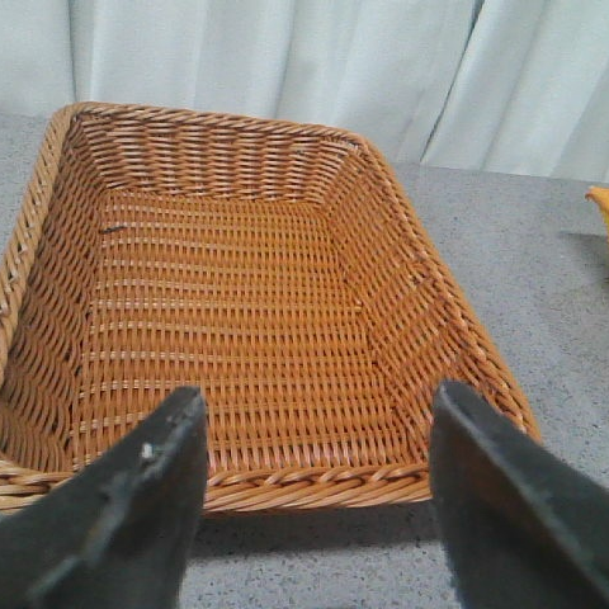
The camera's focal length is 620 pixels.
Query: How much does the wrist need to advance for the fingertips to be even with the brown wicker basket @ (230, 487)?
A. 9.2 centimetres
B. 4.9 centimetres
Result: A
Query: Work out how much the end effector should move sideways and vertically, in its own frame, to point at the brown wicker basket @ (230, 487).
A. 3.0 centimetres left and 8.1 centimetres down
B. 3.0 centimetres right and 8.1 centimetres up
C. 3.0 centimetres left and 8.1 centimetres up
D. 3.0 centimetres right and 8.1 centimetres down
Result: A
